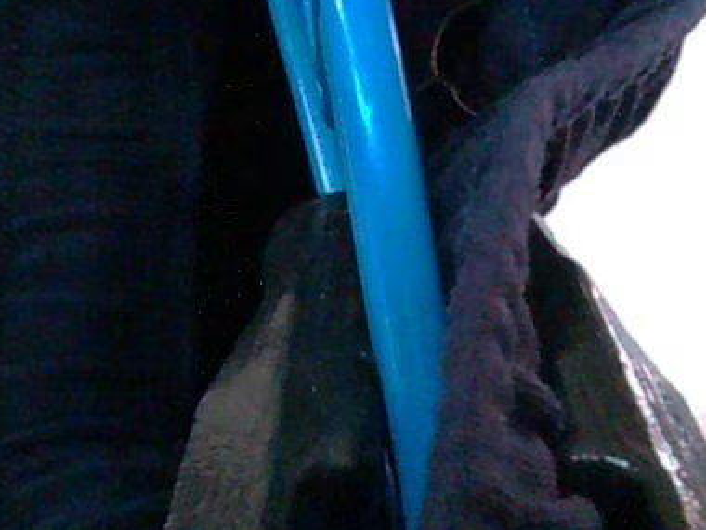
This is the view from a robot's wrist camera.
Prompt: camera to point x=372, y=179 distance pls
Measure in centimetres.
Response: Looks like 6.9cm.

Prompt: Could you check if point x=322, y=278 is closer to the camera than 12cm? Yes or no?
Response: yes

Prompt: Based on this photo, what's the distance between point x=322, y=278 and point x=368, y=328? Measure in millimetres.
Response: They're about 7mm apart.

